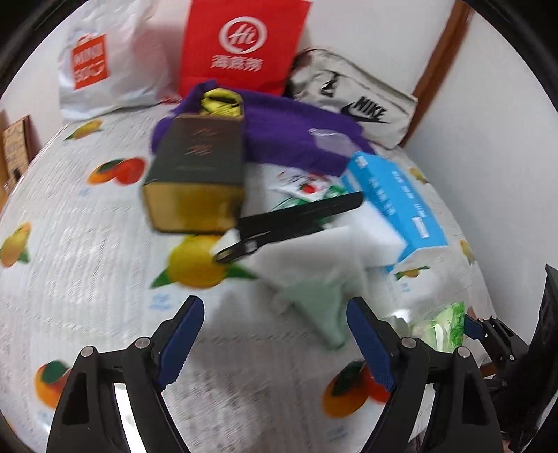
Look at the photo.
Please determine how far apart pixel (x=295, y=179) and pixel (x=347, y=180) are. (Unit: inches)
3 inches
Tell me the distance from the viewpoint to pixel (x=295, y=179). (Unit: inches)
10 inches
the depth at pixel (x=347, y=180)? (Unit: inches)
11 inches
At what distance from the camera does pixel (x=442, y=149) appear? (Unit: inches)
20 inches
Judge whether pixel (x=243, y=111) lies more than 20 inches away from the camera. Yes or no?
no
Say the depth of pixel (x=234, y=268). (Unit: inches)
7 inches
